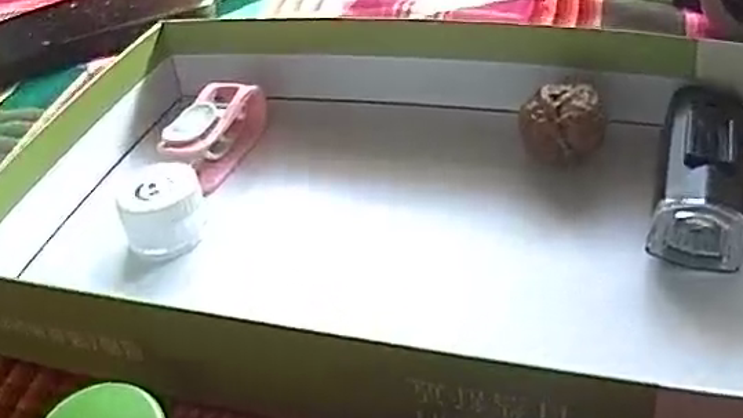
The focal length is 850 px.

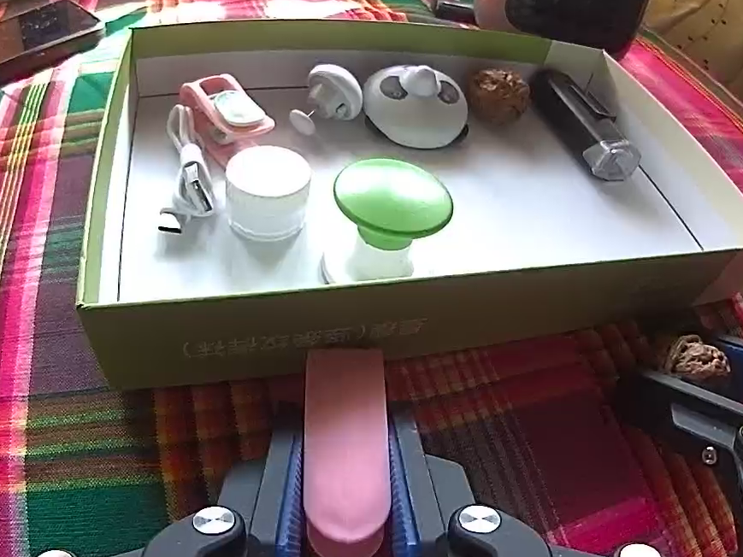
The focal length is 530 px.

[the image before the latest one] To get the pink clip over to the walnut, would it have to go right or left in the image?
right
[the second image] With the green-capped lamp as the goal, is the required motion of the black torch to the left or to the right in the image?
left
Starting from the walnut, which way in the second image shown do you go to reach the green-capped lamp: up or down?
down
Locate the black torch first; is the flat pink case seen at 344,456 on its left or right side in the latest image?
left
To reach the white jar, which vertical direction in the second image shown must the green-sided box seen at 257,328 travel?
up
